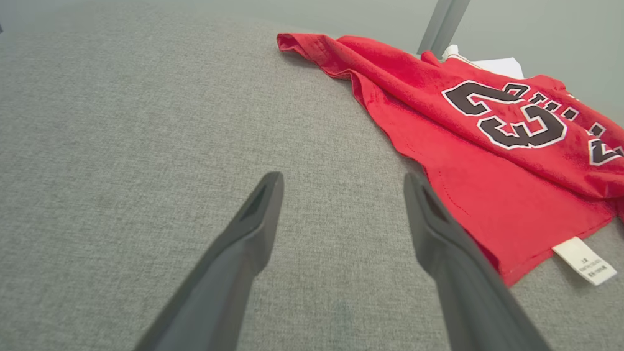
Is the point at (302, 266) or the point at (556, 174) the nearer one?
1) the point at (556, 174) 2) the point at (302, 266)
2
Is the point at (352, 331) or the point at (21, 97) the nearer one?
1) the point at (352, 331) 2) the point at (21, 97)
1
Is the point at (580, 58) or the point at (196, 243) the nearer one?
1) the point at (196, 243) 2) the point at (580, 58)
1
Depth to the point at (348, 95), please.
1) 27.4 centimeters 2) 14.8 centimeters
1
